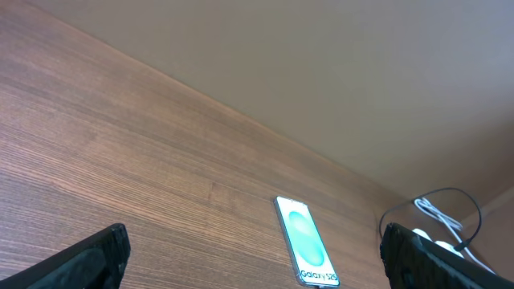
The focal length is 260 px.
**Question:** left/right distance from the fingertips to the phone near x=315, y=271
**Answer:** 7.7cm to the right

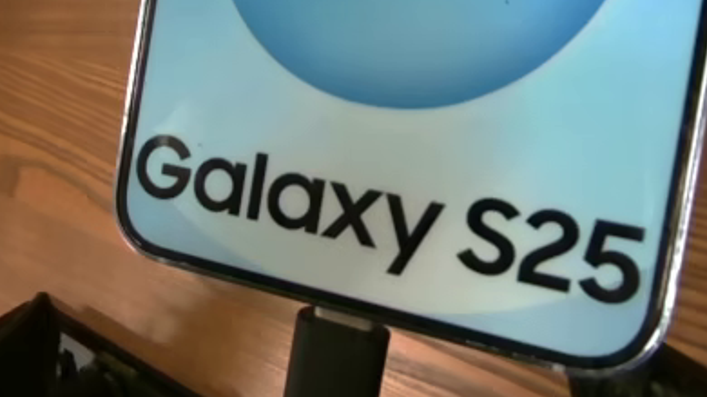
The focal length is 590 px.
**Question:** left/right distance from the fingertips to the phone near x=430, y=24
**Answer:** 1.4cm to the right

